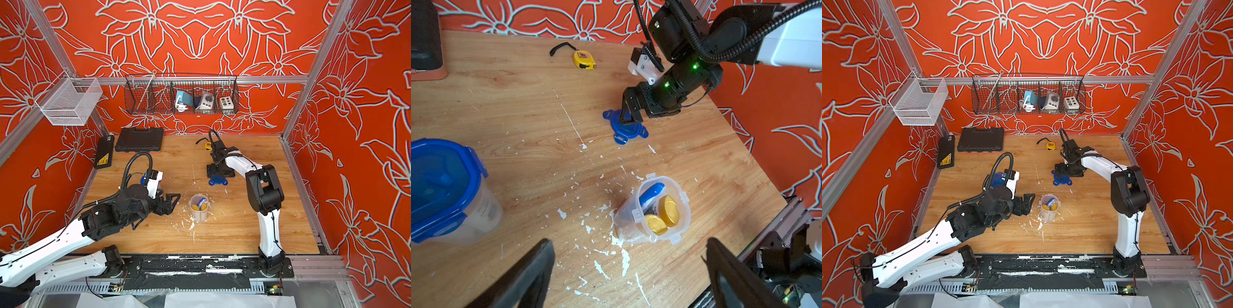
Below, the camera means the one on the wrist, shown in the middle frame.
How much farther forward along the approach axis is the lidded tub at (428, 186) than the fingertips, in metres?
0.061 metres
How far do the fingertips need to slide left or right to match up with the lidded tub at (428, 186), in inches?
7.1 inches left
